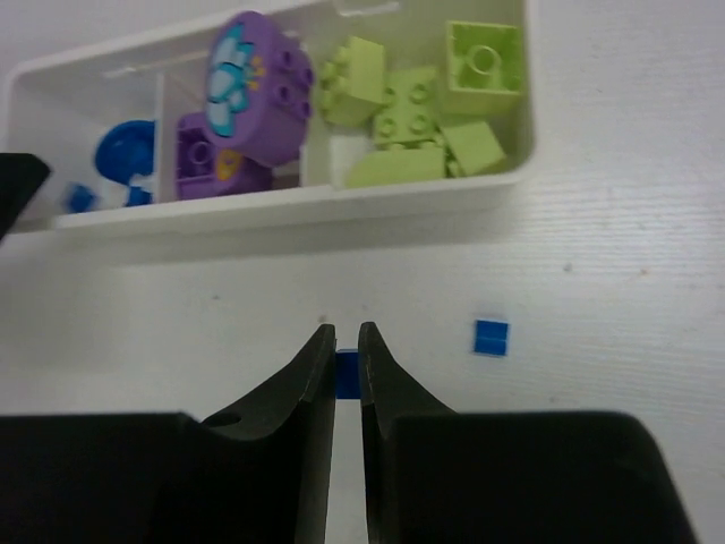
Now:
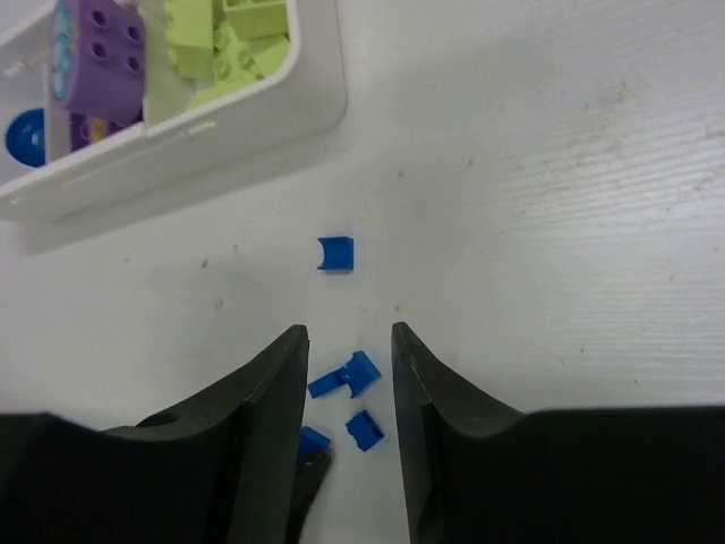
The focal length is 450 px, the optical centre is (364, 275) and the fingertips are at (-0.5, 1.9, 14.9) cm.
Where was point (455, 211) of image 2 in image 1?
[622, 315]
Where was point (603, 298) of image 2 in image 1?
out of view
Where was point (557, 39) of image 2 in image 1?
out of view
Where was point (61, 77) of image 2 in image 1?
[226, 111]
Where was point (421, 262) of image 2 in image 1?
[581, 358]
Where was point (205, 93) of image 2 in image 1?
[374, 153]
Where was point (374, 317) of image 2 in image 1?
[523, 404]
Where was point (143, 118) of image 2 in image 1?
[298, 166]
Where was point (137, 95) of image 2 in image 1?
[297, 141]
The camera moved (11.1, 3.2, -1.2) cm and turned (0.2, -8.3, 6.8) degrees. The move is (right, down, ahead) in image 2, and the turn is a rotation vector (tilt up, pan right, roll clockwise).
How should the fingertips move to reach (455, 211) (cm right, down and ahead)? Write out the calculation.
Same point in image 1: (622, 315)
Lens distortion: small
With the camera's turn undone = (622, 315) rotated by (-0.2, 8.3, -6.8) degrees = (721, 283)
Parallax in x = 721 - 455 = 266 px
Pixels from centre = 721 - 364 = 357 px
Depth = (focal length * move right - pixels from centre * move ahead) / parallax = (450 * 11.1 - 357 * (-1.2)) / 266 = (4995 - (-428.4)) / 266 = 5423.4 / 266 = 20.4 cm
Right of the camera = (x - centre x) * depth / focal length = (455 - 364) * 20.4 / 450 = 4.1 cm
Down from the camera = (y - centre y) * depth / focal length = (211 - 275) * 20.4 / 450 = -2.9 cm
Offset = (right, down, depth) - fingertips = (4.1, -2.9, 20.4) - (-0.5, 1.9, 14.9) = (4.6, -4.8, 5.5) cm
Between the fingers? no
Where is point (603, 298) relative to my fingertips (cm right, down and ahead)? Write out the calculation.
Same point in image 1: out of view, so can't triangulate
Depth by eye ~ 17.3 cm
Right of the camera = (x - centre x) * depth / focal length = (603 - 364) * 17.3 / 450 = 9.2 cm
Down from the camera = (y - centre y) * depth / focal length = (298 - 275) * 17.3 / 450 = 0.9 cm
Offset = (right, down, depth) - fingertips = (9.2, 0.9, 17.3) - (-0.5, 1.9, 14.9) = (9.7, -1.0, 2.4) cm
Between the fingers? no
